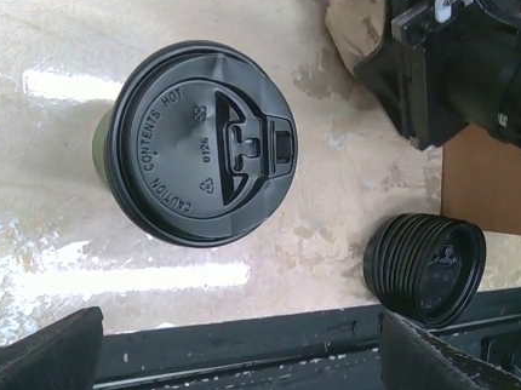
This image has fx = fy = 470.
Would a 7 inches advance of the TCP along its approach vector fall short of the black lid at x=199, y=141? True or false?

false

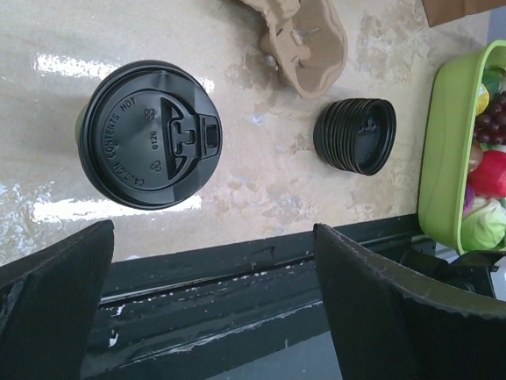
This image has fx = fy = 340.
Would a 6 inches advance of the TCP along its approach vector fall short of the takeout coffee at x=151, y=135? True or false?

false

